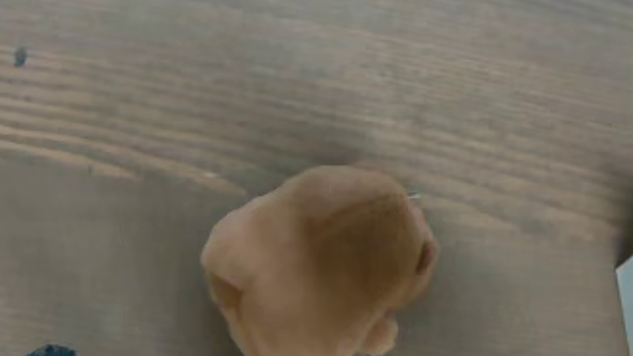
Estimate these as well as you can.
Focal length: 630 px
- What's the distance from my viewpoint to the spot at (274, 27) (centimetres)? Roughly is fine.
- 43 centimetres.
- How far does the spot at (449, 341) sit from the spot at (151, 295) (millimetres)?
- My estimate is 156 millimetres.
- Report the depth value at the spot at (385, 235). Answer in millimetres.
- 268 millimetres, roughly.
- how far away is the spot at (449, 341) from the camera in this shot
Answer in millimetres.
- 325 millimetres.
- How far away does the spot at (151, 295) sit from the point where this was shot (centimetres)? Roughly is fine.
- About 33 centimetres.
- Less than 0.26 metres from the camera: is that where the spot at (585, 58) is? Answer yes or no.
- No.
